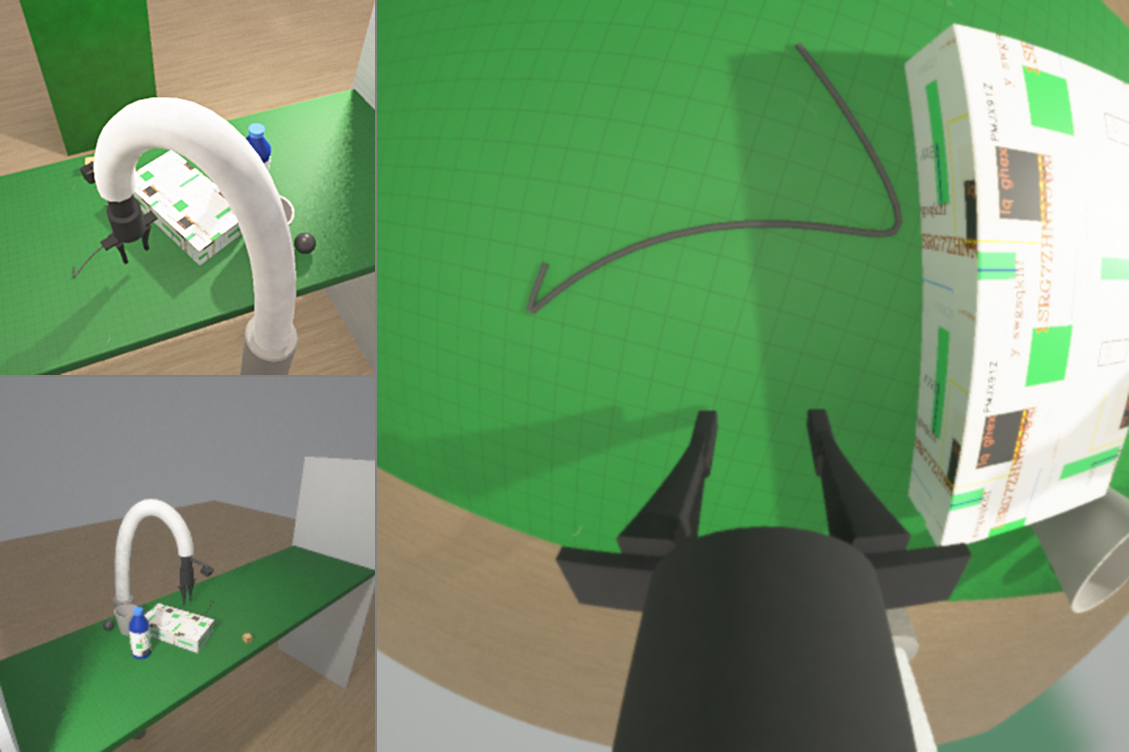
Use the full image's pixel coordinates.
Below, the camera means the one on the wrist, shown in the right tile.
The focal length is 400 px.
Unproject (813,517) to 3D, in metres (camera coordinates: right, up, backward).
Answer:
(0.038, -0.089, -0.238)

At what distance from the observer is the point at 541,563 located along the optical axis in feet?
4.58

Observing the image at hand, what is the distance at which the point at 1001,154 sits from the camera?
4.50 inches

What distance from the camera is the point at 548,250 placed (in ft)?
0.56

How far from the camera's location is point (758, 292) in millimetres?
185

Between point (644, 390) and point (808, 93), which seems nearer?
point (808, 93)

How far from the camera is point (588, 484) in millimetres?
223

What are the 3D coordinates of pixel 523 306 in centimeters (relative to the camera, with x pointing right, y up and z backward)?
(-12.0, 3.6, -18.2)

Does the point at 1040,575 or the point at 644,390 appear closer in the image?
the point at 644,390

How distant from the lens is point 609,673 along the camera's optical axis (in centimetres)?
178.2

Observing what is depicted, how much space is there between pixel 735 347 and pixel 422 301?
0.629 ft

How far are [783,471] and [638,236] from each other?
0.486ft

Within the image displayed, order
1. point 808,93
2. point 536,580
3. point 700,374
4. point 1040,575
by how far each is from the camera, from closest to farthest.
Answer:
1. point 808,93
2. point 700,374
3. point 1040,575
4. point 536,580

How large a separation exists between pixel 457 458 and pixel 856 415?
260 millimetres

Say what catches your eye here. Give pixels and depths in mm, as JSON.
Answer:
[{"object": "cup", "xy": [1091, 541], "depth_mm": 173}, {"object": "box", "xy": [1028, 280], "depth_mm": 133}]

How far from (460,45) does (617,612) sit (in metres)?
1.93

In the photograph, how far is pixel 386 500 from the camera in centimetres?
128.6

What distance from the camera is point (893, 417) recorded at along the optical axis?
0.700ft
